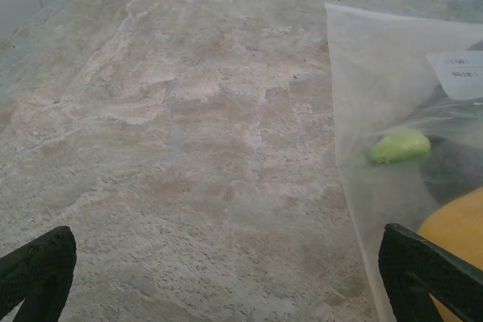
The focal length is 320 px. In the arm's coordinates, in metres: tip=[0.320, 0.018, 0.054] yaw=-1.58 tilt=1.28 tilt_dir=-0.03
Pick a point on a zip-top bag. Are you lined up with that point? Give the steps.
Zip-top bag: at (370, 100)
Where the gripper would land if lowered straight down: (219, 301)
Error right in the picture ≈ 0.111 m
Error up in the picture ≈ 0.141 m
Picture right, in the arm's axes = (cos(yaw), sin(yaw)) = (cos(-1.58), sin(-1.58)) = (-0.009, -1.000)
Picture up, in the arm's axes = (-sin(yaw), cos(yaw)) = (1.000, -0.009)
Move = error right · picture right + error up · picture up = 0.111 · (-0.009, -1.000) + 0.141 · (1.000, -0.009) = (0.140, -0.112) m
New position = tip + move = (0.320, 0.018) + (0.140, -0.112) = (0.460, -0.094) m
Length of the move = √(0.140² + (-0.112)²) = 0.179 m
Lined up (within 0.02 m)? 0.179 ≥ 0.02, so no
